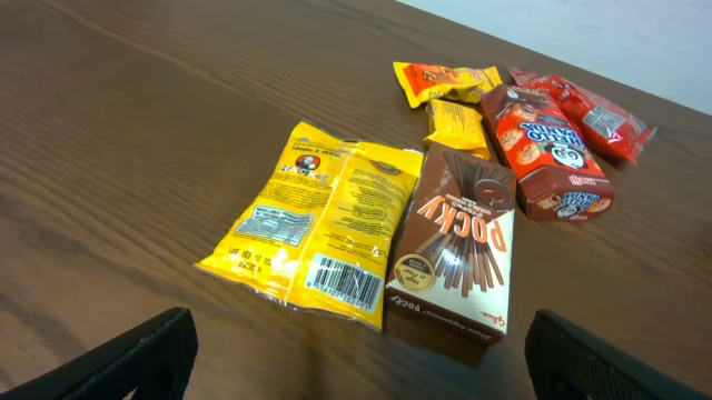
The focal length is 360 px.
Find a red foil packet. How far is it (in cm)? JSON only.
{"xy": [616, 133], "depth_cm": 35.4}
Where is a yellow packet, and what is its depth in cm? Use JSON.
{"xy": [303, 249], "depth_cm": 21.5}
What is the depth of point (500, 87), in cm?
36.4
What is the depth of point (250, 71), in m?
0.376
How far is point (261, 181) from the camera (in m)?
0.283
